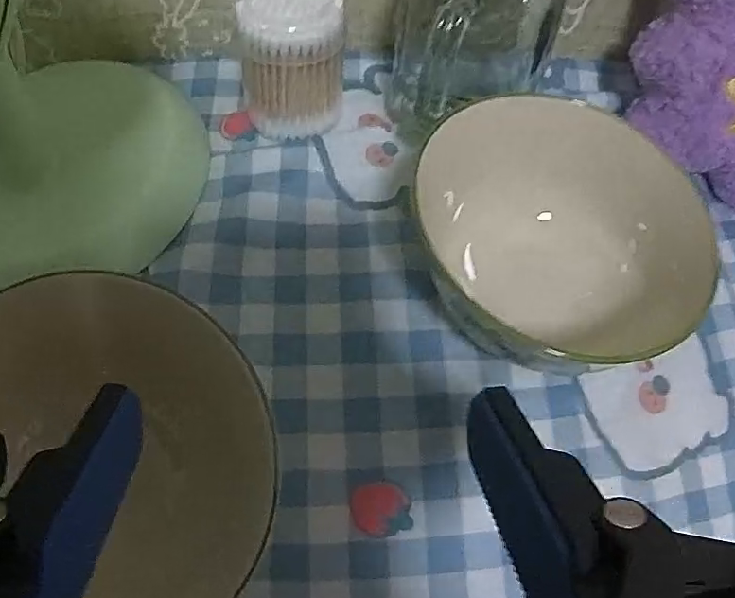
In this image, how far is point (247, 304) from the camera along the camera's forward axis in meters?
0.252

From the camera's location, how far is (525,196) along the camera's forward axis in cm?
24.5

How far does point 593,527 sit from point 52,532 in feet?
0.266

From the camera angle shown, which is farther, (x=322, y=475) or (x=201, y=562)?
(x=322, y=475)

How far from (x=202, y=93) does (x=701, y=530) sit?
0.346 m

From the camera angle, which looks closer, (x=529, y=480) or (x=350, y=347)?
(x=529, y=480)

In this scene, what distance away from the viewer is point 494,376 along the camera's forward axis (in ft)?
0.803

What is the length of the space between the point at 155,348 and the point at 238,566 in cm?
7.5

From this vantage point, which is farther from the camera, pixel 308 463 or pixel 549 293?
pixel 549 293

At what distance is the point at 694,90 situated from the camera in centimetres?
26.4

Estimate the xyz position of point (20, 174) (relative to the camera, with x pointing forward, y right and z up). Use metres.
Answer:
(0.243, -0.168, 0.058)

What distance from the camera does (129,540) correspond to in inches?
6.74

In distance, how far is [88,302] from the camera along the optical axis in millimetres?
175

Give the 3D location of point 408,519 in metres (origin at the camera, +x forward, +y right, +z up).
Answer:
(0.211, 0.017, -0.084)

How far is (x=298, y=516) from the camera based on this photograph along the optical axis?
0.209m

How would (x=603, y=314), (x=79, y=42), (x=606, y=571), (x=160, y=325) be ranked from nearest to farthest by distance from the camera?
1. (x=606, y=571)
2. (x=160, y=325)
3. (x=603, y=314)
4. (x=79, y=42)

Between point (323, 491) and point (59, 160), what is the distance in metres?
0.202

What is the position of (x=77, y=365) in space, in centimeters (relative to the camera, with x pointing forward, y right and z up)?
(18.1, -9.8, -2.5)

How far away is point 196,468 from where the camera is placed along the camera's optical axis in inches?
6.94

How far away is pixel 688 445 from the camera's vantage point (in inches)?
9.12

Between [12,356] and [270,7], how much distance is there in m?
0.197

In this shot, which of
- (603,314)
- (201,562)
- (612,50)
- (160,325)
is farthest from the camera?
(612,50)

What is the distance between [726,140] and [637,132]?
0.089 meters
